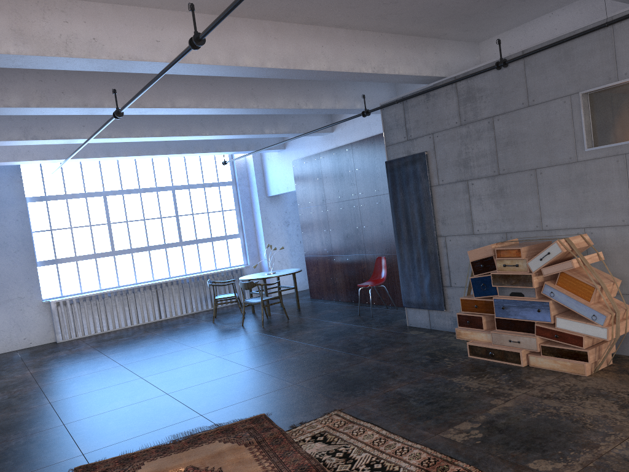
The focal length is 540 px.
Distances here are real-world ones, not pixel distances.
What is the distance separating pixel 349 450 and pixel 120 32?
4150 mm

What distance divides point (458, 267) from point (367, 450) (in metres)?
3.67

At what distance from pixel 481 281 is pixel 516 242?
23.1 inches

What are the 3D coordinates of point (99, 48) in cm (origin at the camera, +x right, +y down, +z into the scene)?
(-213, -178, 485)

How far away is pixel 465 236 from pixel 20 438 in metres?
5.52

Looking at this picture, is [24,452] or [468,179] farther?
[468,179]

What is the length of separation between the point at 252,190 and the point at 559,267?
380 inches

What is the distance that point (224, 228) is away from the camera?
13453mm

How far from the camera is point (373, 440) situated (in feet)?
14.0

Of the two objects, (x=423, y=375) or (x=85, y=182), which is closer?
(x=423, y=375)

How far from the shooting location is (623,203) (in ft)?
17.6

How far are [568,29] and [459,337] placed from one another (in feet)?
13.1

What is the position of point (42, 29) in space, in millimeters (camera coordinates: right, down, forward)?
(-2501, -1843, 4600)

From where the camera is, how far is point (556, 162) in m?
5.88

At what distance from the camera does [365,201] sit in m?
10.3

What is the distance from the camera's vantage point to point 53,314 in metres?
11.0

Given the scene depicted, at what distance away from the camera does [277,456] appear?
13.8ft

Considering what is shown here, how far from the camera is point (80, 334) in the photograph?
11.2 m

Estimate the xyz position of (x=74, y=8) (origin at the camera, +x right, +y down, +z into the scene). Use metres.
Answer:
(-2.30, -2.08, 4.74)

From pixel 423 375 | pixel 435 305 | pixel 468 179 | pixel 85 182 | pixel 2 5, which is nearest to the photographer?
pixel 2 5

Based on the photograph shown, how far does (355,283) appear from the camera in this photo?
11.0 m

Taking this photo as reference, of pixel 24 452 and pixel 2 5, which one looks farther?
pixel 24 452

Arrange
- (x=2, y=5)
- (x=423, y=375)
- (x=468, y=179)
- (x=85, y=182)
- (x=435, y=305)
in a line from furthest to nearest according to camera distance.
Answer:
(x=85, y=182) → (x=435, y=305) → (x=468, y=179) → (x=423, y=375) → (x=2, y=5)
